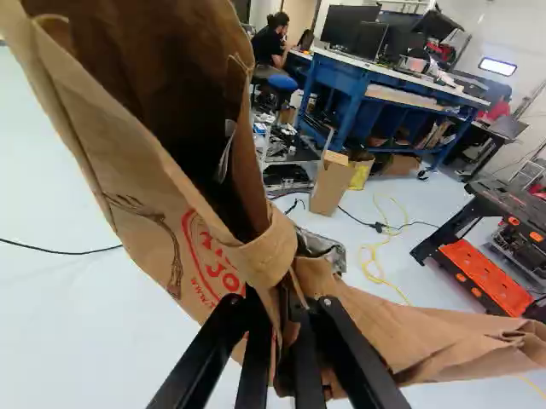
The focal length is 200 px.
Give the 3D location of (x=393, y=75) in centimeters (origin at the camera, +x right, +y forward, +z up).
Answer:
(75.0, 132.6, 90.7)

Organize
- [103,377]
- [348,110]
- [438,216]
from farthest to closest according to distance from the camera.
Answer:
[438,216] → [348,110] → [103,377]

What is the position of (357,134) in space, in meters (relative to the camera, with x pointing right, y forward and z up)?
(0.675, 1.763, 0.682)

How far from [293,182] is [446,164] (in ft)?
10.78

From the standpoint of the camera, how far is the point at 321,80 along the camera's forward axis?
1.62 metres

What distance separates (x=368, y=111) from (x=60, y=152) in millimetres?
2390

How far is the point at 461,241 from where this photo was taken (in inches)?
59.94

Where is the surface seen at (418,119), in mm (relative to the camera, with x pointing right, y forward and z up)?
(1321, 1922, 888)

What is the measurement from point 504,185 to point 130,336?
6.909 feet

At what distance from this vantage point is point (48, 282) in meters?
0.84

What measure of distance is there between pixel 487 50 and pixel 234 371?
6246 mm

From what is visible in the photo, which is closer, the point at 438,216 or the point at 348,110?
the point at 348,110

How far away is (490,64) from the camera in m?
3.67

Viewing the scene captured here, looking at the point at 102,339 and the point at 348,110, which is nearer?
the point at 102,339

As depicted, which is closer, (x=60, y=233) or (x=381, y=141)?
(x=60, y=233)

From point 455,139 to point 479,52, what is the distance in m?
3.22

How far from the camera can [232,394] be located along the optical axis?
2.418 ft

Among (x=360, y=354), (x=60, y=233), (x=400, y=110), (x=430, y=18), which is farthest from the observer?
(x=430, y=18)

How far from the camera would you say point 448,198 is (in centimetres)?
239.7

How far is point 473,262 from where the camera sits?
4.484ft

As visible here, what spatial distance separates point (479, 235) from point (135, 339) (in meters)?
2.80

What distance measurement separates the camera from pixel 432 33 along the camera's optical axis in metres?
3.78

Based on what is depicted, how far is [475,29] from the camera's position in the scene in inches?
145.14
